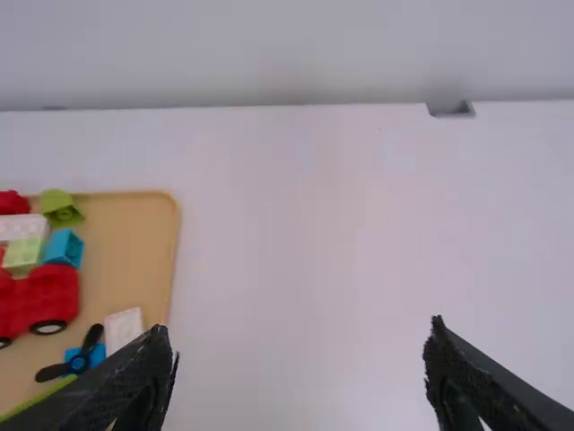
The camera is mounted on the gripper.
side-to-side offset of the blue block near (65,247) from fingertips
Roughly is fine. Left 0.23 metres
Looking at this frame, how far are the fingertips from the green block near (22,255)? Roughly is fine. 0.37 metres
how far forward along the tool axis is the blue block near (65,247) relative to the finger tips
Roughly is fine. 0.22 metres
